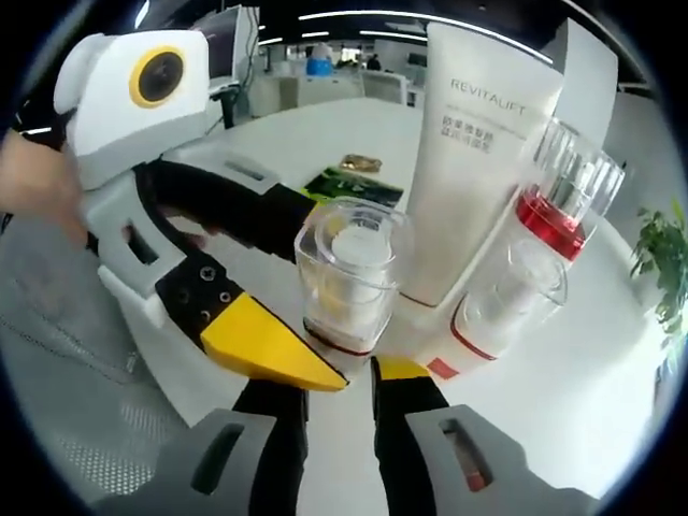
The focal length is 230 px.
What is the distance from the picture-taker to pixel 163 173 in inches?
3.10

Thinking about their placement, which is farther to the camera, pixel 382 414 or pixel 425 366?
pixel 425 366

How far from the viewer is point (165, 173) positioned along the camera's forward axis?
7.9cm

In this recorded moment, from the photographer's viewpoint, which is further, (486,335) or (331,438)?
(331,438)

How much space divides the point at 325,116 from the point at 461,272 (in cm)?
64.2

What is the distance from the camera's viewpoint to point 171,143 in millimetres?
78

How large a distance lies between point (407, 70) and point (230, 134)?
4543 mm

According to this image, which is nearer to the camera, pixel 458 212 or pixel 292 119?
pixel 458 212

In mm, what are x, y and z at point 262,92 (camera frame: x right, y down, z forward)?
(-1224, -2605, 2734)

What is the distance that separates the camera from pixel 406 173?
1.116 ft

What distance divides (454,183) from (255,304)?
9.2cm

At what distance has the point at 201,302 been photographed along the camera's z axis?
2.43 inches

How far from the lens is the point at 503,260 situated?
6.2 centimetres

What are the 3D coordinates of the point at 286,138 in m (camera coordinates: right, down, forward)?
(-0.116, -0.258, 0.431)

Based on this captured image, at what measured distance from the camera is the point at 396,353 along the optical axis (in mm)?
153

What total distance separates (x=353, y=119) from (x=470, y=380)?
652 mm

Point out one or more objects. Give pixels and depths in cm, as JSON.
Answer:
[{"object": "small bottle", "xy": [353, 271], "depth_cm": 7.3}, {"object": "tall tube", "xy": [473, 160], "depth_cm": 7.7}, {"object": "bench", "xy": [323, 139], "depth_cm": 43.0}]

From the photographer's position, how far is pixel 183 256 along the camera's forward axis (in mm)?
65
